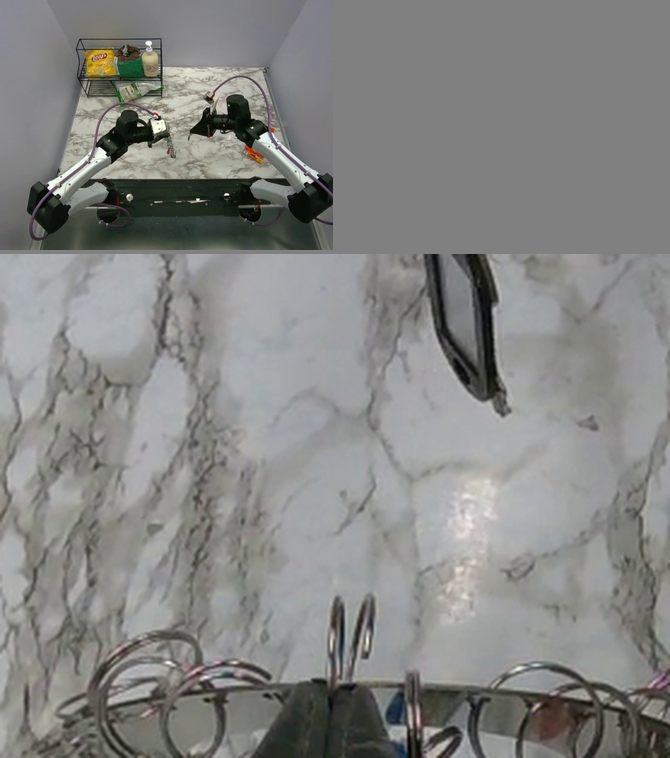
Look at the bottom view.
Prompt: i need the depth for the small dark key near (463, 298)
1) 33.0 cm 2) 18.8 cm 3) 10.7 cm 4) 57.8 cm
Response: 2) 18.8 cm

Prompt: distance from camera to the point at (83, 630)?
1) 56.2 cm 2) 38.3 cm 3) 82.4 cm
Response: 2) 38.3 cm

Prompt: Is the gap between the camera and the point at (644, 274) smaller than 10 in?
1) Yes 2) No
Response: 2) No

